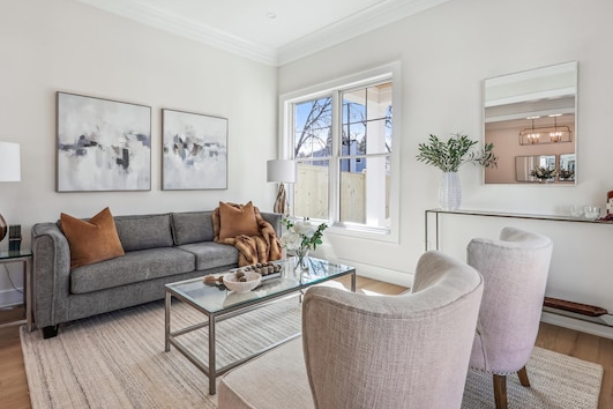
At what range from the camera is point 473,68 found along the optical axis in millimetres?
2941

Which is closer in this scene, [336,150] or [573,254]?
[573,254]

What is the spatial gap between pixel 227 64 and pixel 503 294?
4.14 meters

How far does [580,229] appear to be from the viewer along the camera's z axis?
2.44m

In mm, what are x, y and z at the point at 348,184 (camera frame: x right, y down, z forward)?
(539, -262, 4285)

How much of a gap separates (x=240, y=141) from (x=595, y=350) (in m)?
4.12

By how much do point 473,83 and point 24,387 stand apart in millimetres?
3801

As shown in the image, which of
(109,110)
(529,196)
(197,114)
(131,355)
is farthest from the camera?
(197,114)

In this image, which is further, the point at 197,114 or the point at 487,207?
the point at 197,114

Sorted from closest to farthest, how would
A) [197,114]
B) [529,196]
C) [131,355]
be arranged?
1. [131,355]
2. [529,196]
3. [197,114]

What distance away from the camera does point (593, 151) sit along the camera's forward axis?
7.71 feet

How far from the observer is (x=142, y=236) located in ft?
11.1

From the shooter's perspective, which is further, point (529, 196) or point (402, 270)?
point (402, 270)

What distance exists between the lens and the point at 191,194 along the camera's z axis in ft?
13.7

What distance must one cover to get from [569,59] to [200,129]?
3.72 m

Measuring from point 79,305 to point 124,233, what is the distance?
84 centimetres

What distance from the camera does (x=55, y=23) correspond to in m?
3.20

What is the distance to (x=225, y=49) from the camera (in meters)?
4.34

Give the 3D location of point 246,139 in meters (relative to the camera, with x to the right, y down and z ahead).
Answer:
(-0.81, -0.90, 4.65)

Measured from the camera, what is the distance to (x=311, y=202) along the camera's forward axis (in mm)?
4820

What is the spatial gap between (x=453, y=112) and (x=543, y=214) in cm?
118

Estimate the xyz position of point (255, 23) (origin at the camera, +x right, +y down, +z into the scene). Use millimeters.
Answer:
(-592, -2135, 3961)

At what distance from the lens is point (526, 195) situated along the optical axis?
2.67 m
